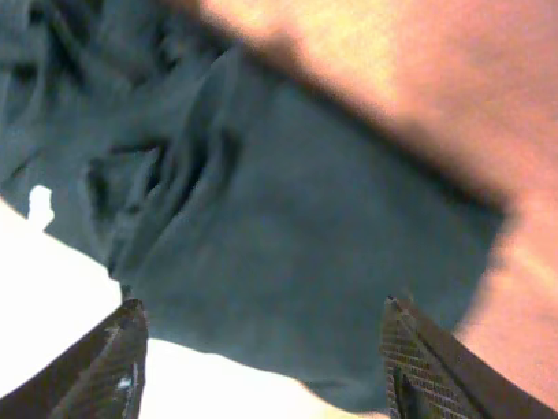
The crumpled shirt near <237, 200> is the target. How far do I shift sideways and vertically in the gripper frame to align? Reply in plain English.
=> The sideways and vertical offset from the gripper's axis to the crumpled shirt near <237, 200> is 0.5 inches to the left and 1.1 inches down.
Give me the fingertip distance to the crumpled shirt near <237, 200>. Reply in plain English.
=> The crumpled shirt near <237, 200> lies roughly 4.6 inches from the fingertips.
